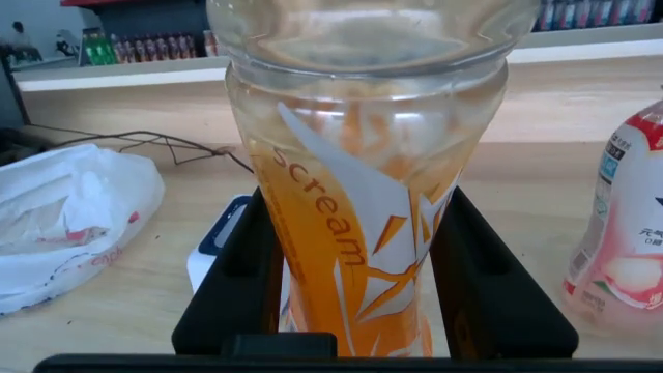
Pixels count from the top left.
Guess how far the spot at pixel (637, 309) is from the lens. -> It's roughly 24 centimetres from the lens.
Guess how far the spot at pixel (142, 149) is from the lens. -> It's roughly 72 centimetres from the lens.
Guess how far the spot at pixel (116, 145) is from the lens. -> It's roughly 76 centimetres from the lens.
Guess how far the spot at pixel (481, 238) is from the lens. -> It's roughly 9 centimetres from the lens.
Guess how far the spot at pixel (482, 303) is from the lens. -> It's roughly 7 centimetres from the lens.
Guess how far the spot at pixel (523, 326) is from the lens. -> It's roughly 7 centimetres from the lens.
